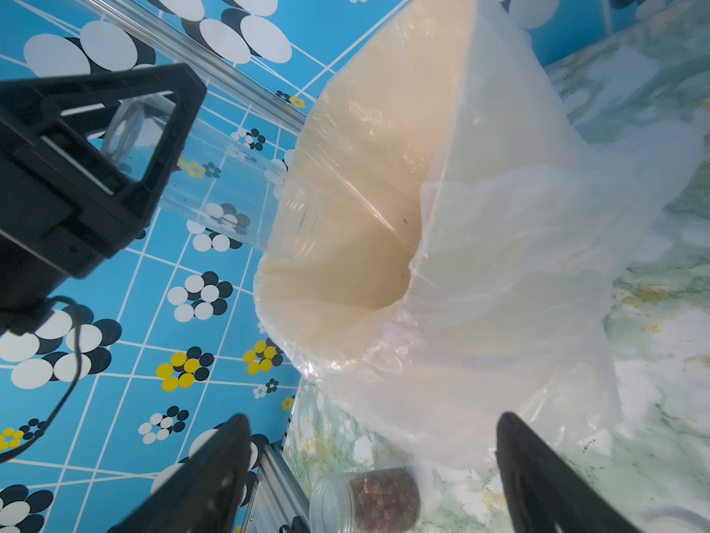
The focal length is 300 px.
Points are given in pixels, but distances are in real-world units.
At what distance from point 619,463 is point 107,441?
30.47 inches

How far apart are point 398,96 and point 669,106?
27.3cm

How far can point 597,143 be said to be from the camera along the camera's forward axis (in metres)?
0.317

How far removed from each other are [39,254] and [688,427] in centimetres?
40.5

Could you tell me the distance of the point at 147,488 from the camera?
2.015ft

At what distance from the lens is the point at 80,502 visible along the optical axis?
56.2 centimetres

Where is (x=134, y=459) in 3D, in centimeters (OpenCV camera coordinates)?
(-42.9, 34.9, 60.1)

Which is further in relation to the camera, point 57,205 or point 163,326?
point 163,326

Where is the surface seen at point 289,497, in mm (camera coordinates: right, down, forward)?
(-124, 413, 584)

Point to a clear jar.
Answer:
(226, 193)

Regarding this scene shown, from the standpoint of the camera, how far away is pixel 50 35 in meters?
0.514

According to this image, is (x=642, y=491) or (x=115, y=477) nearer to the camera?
(x=642, y=491)

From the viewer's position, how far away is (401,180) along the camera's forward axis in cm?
30.9

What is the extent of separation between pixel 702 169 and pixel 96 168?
43.0 cm

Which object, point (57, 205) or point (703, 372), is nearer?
point (57, 205)

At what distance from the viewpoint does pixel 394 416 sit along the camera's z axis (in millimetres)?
138

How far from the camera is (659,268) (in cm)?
24.9

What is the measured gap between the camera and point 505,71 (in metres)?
0.122
